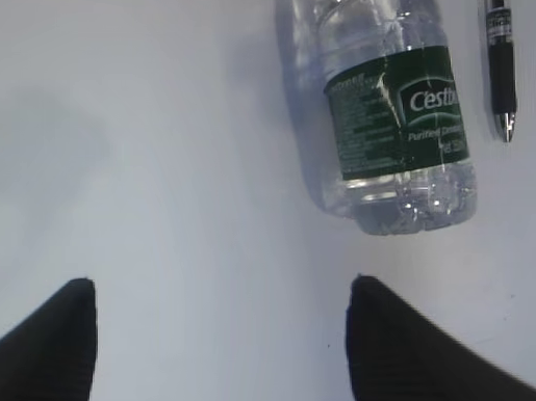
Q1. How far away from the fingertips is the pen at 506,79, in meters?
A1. 0.24 m

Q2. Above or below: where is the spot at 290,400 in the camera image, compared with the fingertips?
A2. below

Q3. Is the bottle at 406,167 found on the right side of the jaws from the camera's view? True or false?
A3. true

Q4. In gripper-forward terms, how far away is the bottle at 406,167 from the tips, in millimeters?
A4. 120 mm

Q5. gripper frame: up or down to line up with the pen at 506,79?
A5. up

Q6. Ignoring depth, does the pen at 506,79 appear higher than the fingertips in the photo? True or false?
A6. true

